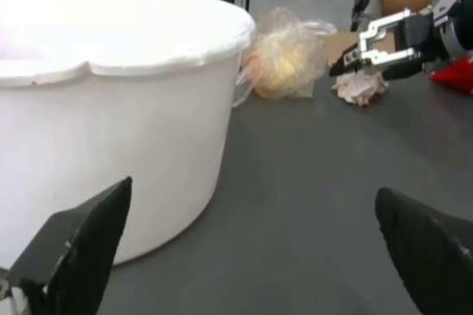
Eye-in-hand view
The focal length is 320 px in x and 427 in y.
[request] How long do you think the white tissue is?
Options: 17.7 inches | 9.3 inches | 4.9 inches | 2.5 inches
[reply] 2.5 inches
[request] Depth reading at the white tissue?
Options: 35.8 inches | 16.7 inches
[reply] 16.7 inches
